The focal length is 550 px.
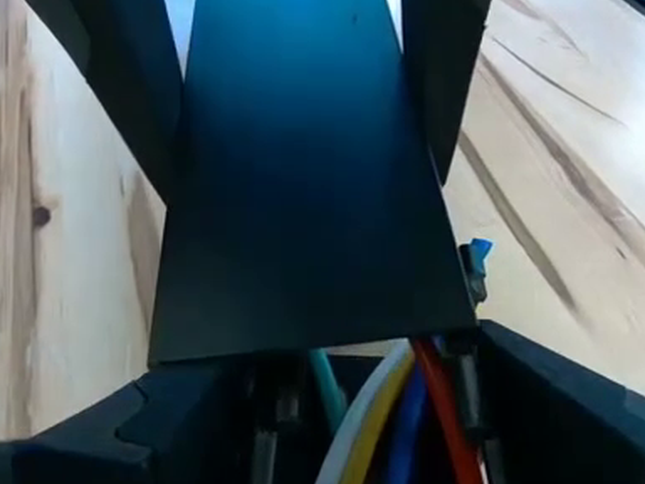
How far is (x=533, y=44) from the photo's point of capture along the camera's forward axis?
232 millimetres

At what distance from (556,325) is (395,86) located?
8.3 centimetres

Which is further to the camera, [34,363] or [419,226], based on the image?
[34,363]

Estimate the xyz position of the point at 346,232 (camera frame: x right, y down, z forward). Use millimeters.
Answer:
(4, -1, 86)

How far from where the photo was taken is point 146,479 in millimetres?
54

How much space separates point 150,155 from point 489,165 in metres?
0.121

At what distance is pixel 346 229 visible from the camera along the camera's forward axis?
0.284 feet

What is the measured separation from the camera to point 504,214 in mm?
171

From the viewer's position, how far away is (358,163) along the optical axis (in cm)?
9.4

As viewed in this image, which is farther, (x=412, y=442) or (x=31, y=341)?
(x=31, y=341)

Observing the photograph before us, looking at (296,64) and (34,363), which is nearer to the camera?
(296,64)

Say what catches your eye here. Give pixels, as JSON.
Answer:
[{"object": "cables", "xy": [400, 447]}]

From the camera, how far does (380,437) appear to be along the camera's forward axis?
0.094m

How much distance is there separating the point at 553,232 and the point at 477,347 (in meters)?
0.089

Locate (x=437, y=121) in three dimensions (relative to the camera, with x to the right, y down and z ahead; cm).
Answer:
(2.2, -2.3, 10.3)

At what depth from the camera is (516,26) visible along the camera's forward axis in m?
0.240

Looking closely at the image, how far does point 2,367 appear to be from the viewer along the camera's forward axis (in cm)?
12.9

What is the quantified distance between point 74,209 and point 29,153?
0.101 feet
